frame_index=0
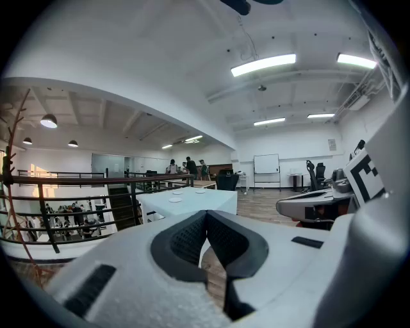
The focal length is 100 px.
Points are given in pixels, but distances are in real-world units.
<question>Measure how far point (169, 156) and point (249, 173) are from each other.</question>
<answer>551 centimetres.</answer>
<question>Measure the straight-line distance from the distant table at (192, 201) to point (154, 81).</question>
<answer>209 centimetres.</answer>
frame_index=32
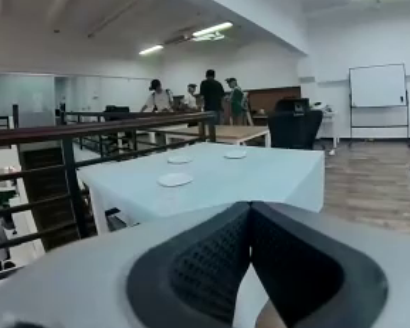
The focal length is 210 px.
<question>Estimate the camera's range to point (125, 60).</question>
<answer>600 centimetres.</answer>
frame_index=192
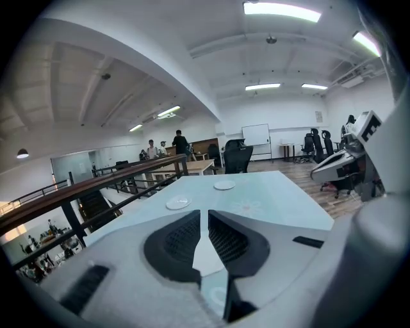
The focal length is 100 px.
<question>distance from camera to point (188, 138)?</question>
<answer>507 centimetres.</answer>
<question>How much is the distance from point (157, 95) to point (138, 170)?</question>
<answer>379 centimetres.</answer>
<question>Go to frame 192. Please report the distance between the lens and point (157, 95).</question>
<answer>303 centimetres.</answer>
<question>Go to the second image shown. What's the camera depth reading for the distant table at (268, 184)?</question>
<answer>86 centimetres.</answer>
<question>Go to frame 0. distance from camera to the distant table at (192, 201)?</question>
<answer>98 centimetres.</answer>
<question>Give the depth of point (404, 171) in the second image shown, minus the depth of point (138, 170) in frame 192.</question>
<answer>155 centimetres.</answer>
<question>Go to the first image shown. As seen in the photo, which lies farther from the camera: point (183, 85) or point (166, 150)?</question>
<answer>Point (166, 150).</answer>
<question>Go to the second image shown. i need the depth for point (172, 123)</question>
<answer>170 centimetres.</answer>
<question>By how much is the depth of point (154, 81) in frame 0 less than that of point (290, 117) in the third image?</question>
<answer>199 centimetres.</answer>
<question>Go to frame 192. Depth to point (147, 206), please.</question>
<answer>52 centimetres.</answer>
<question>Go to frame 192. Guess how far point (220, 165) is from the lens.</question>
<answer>458 centimetres.</answer>
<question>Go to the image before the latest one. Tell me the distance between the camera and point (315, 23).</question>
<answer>376 centimetres.</answer>
